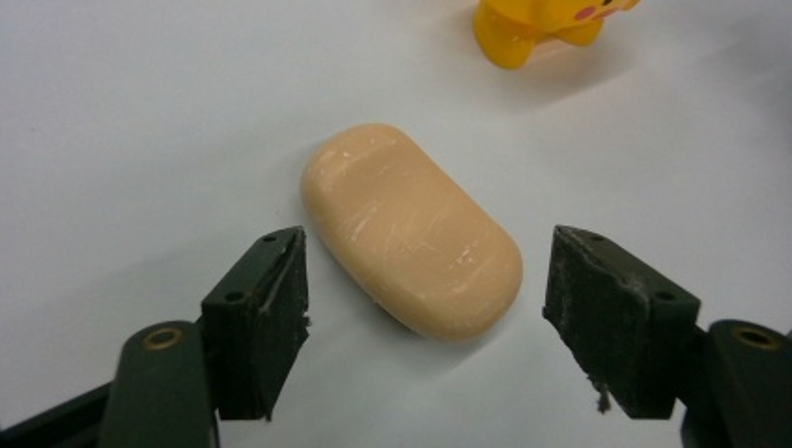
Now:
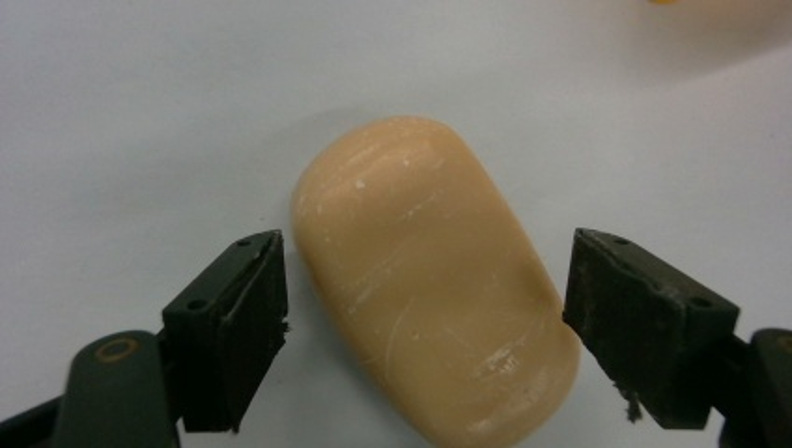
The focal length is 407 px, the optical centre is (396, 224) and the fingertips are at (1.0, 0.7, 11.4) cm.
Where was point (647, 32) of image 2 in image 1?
[507, 83]
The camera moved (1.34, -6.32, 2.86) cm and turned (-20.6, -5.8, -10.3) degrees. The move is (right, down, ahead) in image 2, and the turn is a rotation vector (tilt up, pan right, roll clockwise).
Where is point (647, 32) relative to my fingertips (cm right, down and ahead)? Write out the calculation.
Same point in image 1: (507, 83)
Lens distortion: small
With the camera's turn undone = (507, 83) rotated by (20.6, 5.8, 10.3) degrees = (629, -89)
Parallax in y = -89 - 32 = -121 px
Pixels from centre = -89 - 224 = -313 px
Depth = (focal length × move down - pixels from centre × move ahead) / parallax = (407 × (-6.32) - (-313) × 2.86) / (-121) = (-2572.24 - (-895.18)) / (-121) = -1677.06 / (-121) = 13.9 cm
Right of the camera = (x - centre x) × depth / focal length = (647 - 396) × 13.9 / 407 = 8.6 cm
Down from the camera = (y - centre y) × depth / focal length = (32 - 224) × 13.9 / 407 = -6.6 cm
Offset = (right, down, depth) - fingertips = (8.6, -6.6, 13.9) - (1.0, 0.7, 11.4) = (7.6, -7.3, 2.5) cm
If I closed now, would that point be between the fingertips? no
